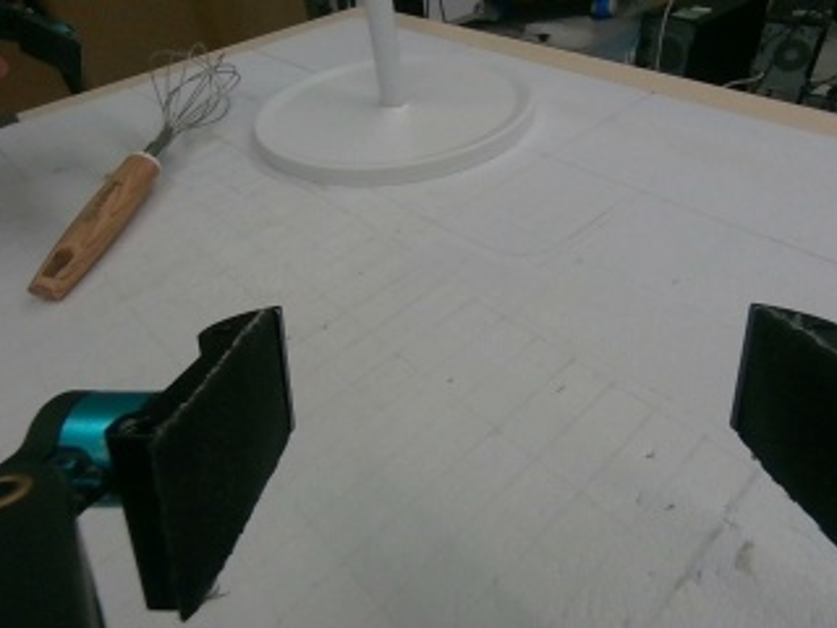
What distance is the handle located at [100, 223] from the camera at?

I'd estimate 32.5 cm.

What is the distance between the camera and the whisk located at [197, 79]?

Approximately 54.1 cm.

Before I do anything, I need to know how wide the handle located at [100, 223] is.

The handle located at [100, 223]: about 2.4 cm.

